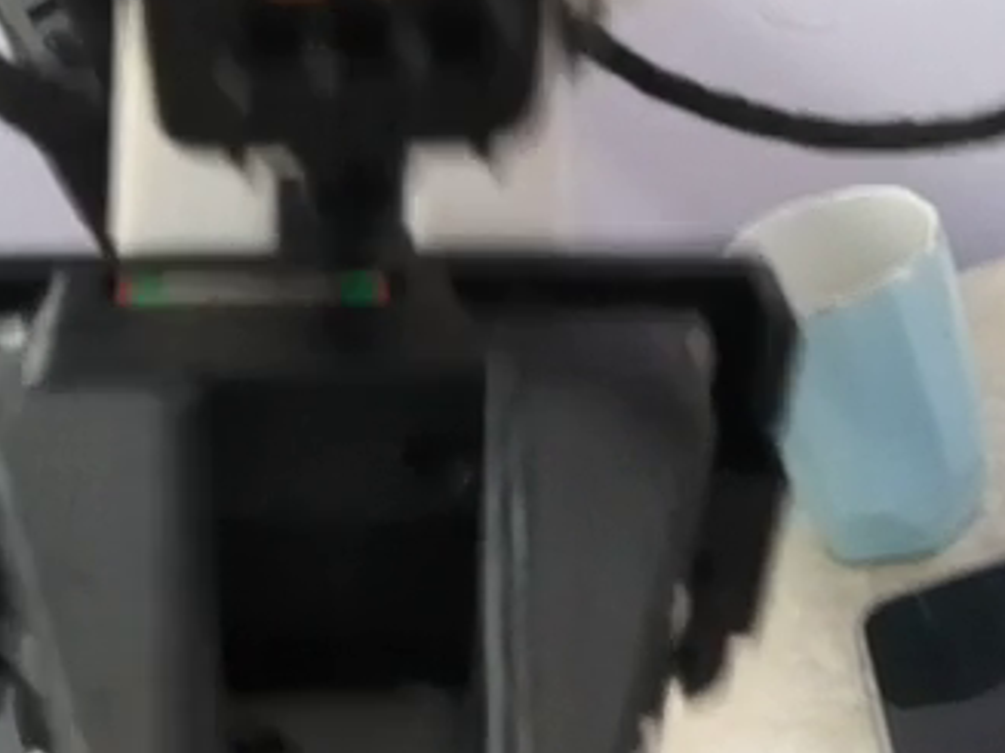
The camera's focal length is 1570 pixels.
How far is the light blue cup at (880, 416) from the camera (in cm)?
53.6
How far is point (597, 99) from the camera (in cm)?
69.8
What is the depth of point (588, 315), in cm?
16.8
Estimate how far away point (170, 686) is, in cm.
13.4
